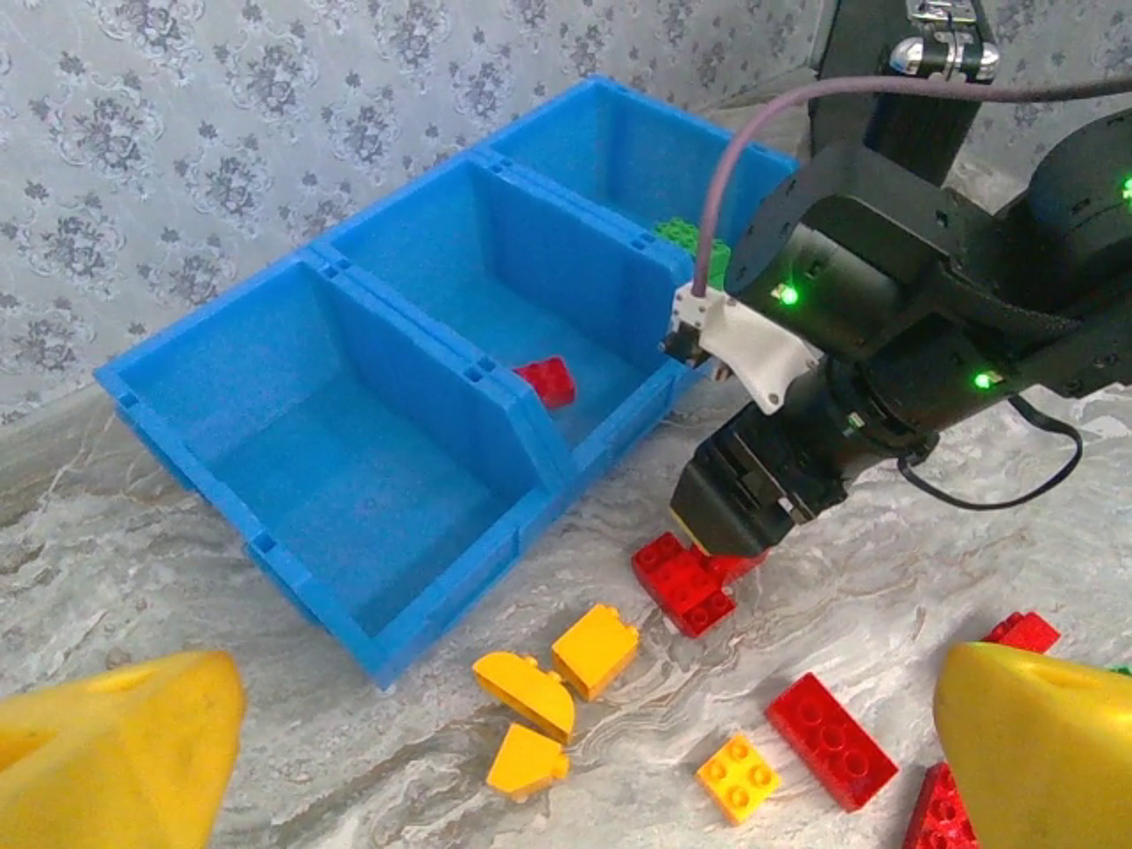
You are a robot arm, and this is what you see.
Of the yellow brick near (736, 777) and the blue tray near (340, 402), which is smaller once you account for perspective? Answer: The yellow brick
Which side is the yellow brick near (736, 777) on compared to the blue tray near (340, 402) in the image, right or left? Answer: Right
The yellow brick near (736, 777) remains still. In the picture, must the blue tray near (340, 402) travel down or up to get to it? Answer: Down
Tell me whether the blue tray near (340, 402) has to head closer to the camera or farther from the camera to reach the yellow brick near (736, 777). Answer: Closer
